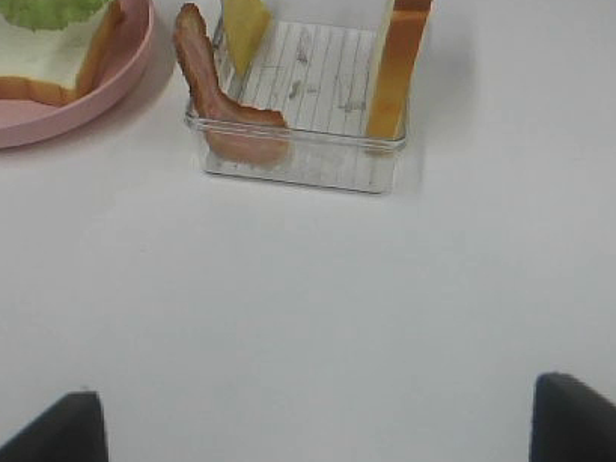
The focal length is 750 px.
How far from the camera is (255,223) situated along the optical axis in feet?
1.471

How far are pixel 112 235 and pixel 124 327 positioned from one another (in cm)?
6.5

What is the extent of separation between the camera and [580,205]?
18.27 inches

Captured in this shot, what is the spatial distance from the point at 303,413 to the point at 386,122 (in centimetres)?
18.8

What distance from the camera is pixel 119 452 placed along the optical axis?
35.6cm

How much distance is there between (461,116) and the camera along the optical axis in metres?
0.515

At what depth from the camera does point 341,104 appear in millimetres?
522

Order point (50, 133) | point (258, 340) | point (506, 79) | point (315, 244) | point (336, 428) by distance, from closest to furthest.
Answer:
point (336, 428) → point (258, 340) → point (315, 244) → point (50, 133) → point (506, 79)

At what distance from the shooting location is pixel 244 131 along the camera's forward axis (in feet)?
1.442

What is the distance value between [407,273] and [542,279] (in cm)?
7.7

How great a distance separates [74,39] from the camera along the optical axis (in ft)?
1.677

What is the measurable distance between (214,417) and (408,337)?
110 mm

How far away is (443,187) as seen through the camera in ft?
1.547

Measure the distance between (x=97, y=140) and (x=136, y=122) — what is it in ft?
0.095

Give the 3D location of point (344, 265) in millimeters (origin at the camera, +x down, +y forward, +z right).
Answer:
(20, 430, 21)

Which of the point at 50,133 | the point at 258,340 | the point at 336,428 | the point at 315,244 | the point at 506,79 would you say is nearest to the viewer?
the point at 336,428

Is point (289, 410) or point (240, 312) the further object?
point (240, 312)

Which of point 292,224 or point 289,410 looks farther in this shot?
point 292,224

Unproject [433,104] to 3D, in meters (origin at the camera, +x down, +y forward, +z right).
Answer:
(-0.087, 0.522, 0.086)

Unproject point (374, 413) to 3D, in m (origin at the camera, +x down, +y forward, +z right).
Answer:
(0.090, 0.372, 0.033)

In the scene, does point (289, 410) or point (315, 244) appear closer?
point (289, 410)

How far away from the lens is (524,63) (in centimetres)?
55.1

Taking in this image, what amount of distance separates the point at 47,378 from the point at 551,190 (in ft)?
1.030
